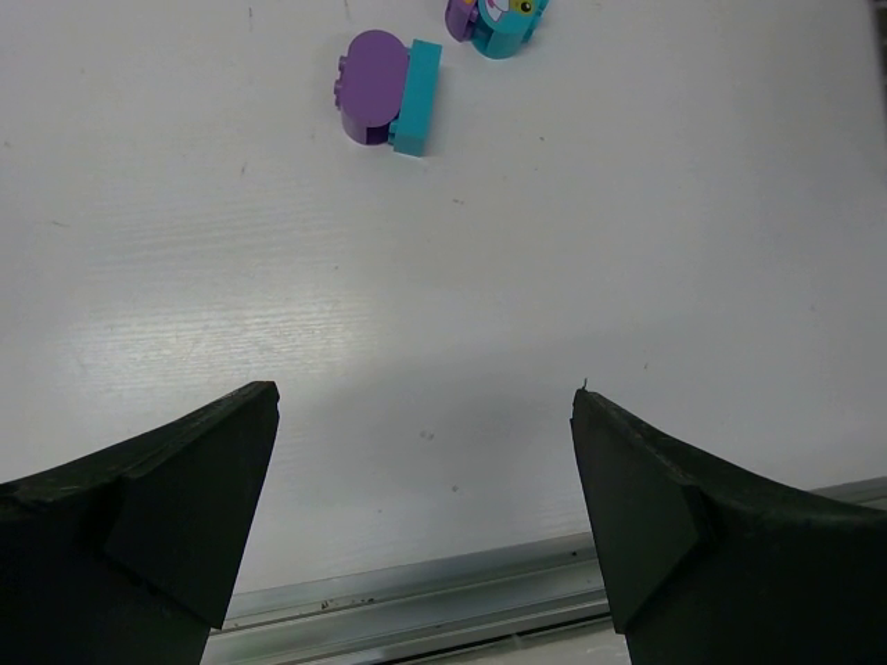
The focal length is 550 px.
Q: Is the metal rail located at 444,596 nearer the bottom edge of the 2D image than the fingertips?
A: Yes.
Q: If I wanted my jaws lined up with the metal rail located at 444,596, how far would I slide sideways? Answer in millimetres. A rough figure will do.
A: Something like 6mm to the right.
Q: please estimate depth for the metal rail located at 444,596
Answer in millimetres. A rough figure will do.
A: 365mm or so.
